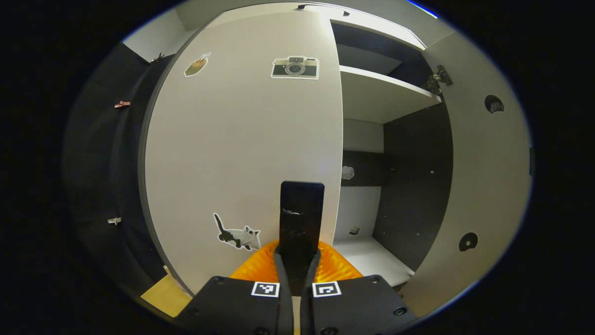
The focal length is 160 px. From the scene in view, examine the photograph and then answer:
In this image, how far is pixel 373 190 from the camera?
455 mm

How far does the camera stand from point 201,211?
0.492 feet

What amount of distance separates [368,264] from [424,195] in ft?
0.80

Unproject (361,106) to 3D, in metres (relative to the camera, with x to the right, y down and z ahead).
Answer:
(0.153, -0.166, 0.331)

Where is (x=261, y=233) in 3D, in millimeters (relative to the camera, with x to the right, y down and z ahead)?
(-38, 80, 153)

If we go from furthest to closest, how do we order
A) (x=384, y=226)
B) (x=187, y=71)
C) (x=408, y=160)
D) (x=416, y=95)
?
(x=384, y=226) > (x=408, y=160) > (x=416, y=95) > (x=187, y=71)

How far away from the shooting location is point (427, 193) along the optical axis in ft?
0.82

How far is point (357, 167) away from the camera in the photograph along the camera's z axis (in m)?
0.45

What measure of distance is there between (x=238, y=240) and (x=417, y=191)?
375 mm

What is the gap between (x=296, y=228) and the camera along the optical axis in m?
0.11

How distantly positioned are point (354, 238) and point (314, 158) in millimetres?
461

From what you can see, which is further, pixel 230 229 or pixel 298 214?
pixel 230 229

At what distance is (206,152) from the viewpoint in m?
0.15

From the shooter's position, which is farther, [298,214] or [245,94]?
[245,94]

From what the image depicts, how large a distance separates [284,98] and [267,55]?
82 millimetres

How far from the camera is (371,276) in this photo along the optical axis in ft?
0.20

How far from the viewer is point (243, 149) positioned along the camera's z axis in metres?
0.15

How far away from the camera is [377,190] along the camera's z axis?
1.496ft

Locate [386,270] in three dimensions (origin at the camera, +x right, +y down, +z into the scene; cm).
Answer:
(22.6, 29.2, 26.7)

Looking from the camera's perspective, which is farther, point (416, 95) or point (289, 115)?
point (416, 95)

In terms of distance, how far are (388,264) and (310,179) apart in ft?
1.26

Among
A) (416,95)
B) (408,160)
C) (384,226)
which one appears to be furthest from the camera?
(384,226)

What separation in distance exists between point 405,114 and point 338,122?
0.30m
